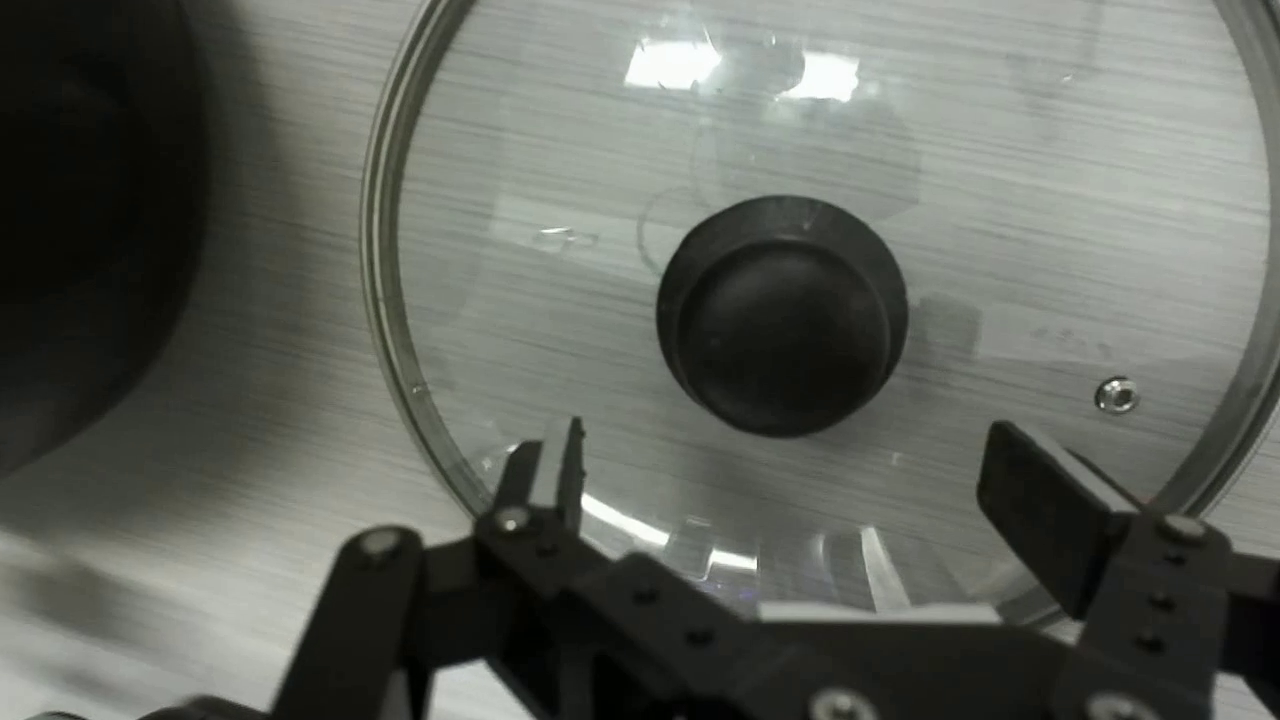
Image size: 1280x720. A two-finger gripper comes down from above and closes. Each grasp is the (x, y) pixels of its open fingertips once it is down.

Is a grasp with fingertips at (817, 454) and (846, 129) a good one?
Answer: Yes

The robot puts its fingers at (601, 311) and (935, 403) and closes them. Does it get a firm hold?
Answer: Yes

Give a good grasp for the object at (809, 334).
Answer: [[621, 286], [950, 316]]

